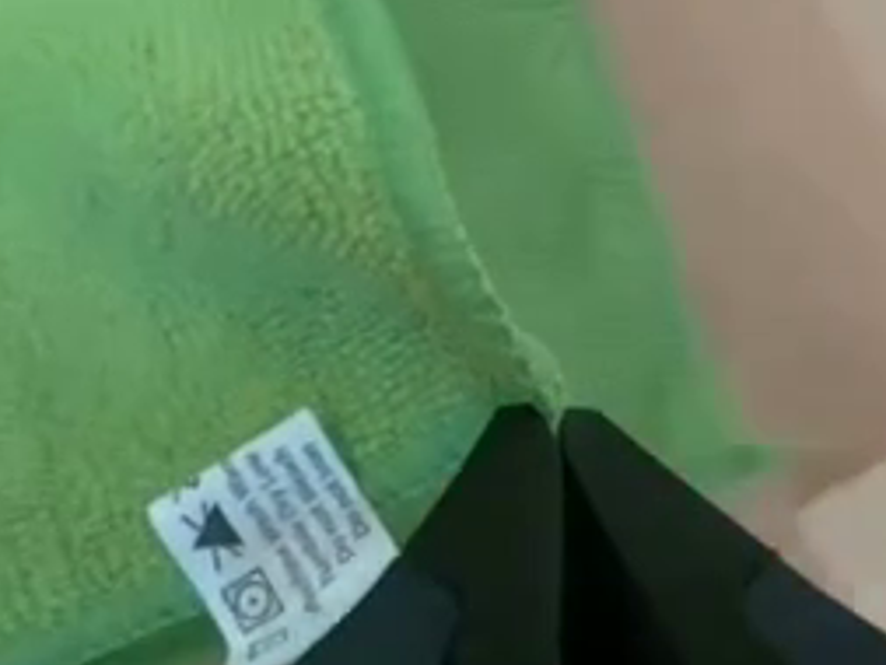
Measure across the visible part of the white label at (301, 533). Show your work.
True size ≈ 2.5 cm
Edges: (200, 597), (363, 495)
Size in pixels = √((363 - 200)² + (597 - 495)²) = 192 px
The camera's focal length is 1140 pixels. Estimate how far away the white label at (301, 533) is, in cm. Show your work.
Distance = focal length · true size / size in pixels = 1140 · 2.5 / 192 = 14.8 cm
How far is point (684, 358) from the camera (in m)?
0.172
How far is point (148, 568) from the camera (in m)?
0.149
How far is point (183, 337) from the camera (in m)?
0.156
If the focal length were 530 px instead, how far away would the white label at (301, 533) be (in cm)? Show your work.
Distance = focal length · true size / size in pixels = 530 · 2.5 / 192 = 6.9 cm
